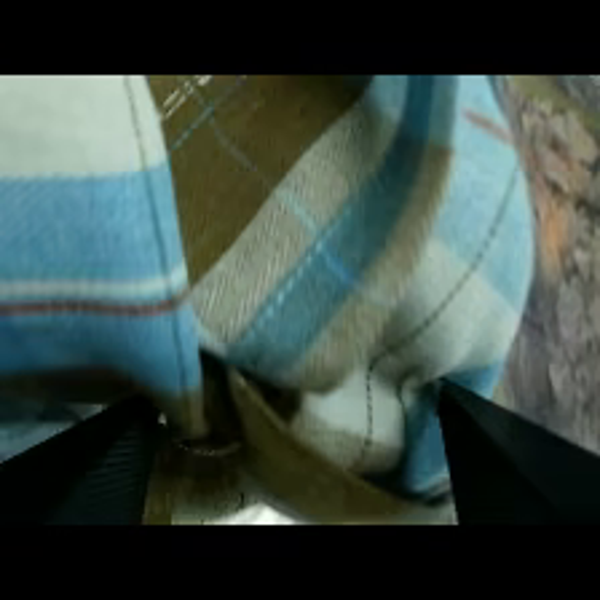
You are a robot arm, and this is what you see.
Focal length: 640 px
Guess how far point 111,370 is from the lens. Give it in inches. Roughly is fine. 5 inches
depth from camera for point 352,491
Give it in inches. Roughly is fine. 5 inches
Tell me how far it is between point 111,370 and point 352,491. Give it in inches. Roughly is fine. 2 inches
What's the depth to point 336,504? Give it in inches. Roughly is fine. 4 inches
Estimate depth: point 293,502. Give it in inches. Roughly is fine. 5 inches
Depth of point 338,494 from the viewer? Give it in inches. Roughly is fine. 5 inches
